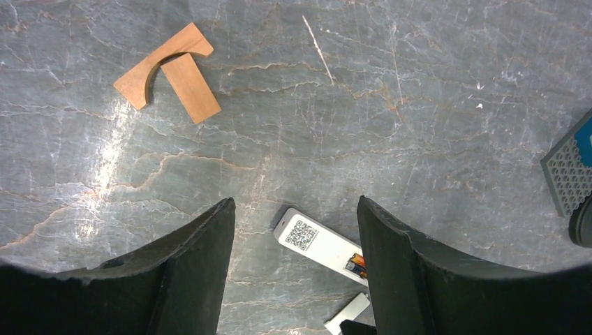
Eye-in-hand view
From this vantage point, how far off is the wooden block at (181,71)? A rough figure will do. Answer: approximately 23 centimeters
